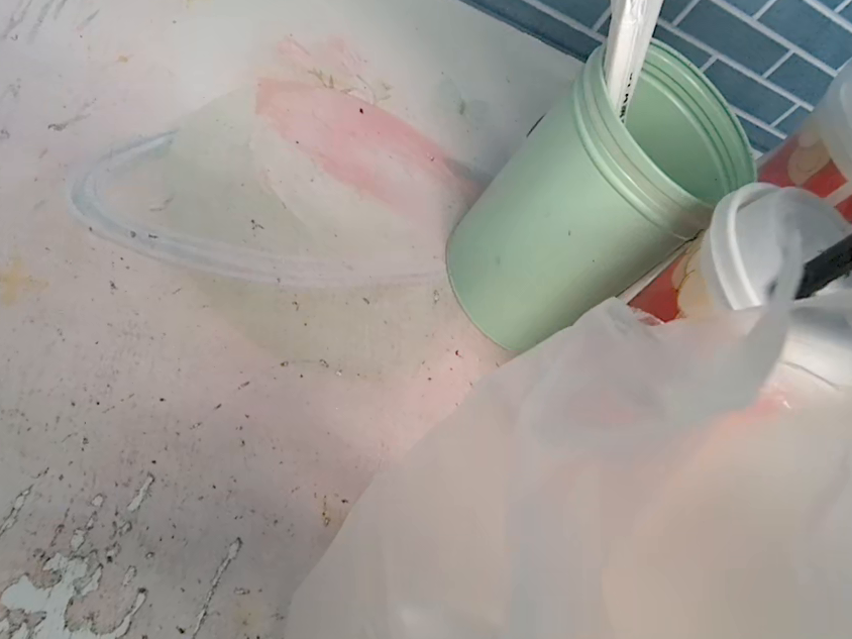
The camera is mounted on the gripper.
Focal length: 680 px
the mint-green cup grip opening = 9.0cm
depth to the mint-green cup = 32.3cm
